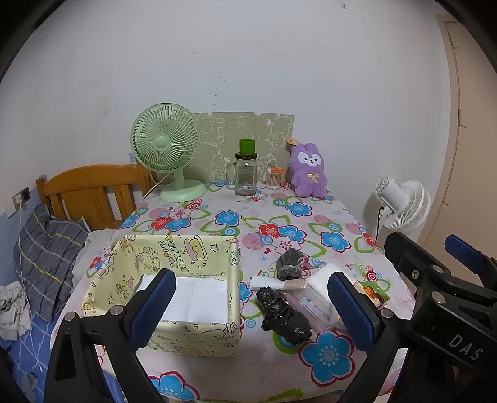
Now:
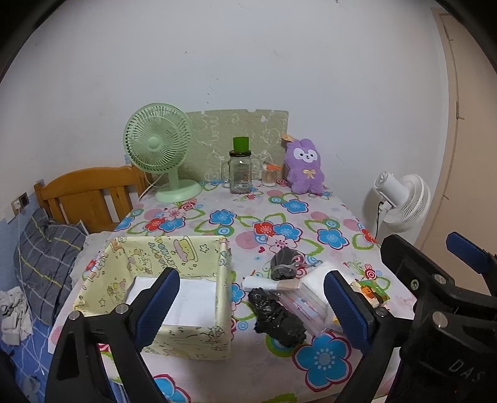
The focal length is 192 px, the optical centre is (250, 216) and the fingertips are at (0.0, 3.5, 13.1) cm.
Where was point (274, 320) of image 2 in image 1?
[281, 318]
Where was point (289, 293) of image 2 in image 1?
[296, 292]
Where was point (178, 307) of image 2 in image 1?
[186, 306]
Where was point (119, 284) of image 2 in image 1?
[127, 281]
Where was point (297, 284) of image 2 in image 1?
[303, 284]
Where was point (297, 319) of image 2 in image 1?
[303, 318]
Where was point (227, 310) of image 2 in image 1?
[238, 307]
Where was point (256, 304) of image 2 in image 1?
[264, 302]
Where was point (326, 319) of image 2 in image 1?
[331, 317]
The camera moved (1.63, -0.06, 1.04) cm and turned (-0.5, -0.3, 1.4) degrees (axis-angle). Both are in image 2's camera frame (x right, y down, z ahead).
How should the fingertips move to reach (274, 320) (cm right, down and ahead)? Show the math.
In image 1: (281, 318)
Lens distortion: too large to triangulate
Depth ~ 22.9 cm
Right of the camera ~ 3.2 cm
Down from the camera ~ 13.9 cm
From the fingertips = (right, down, depth) - fingertips = (3.2, 13.9, 22.9) - (0.0, 3.5, 13.1) = (3.2, 10.4, 9.8) cm
Would closing now pinch that exact spot? no
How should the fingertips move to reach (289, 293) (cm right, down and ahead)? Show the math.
In image 1: (296, 292)
Lens distortion: small
Without the rotation = (296, 292) rotated by (0.5, 0.3, -1.4) degrees = (299, 289)
Disparity in x = 299 - 289 = 10 px
Pixels from centre = 299 - 250 = 49 px
Depth = (focal length * move right - pixels from centre * move ahead) / disparity = (192 * 1.63 - 49 * 1.04) / 10 = (312.96 - 50.96) / 10 = 262 / 10 = 26.2 cm
Right of the camera ~ 5.8 cm
Down from the camera ~ 11.3 cm
From the fingertips = (right, down, depth) - fingertips = (5.8, 11.3, 26.2) - (0.0, 3.5, 13.1) = (5.8, 7.8, 13.1) cm
Would closing now pinch that exact spot? no
